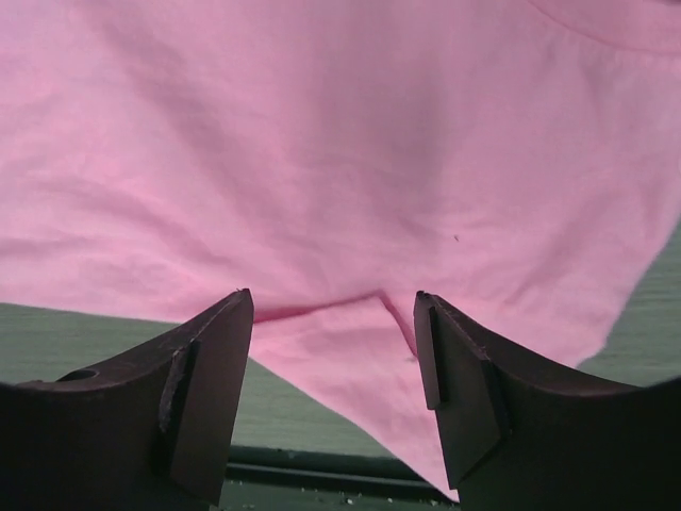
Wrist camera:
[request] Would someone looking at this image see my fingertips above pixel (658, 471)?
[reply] yes
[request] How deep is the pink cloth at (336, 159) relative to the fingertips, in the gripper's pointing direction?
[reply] 8.4 centimeters
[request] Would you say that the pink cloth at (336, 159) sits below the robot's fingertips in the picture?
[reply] no
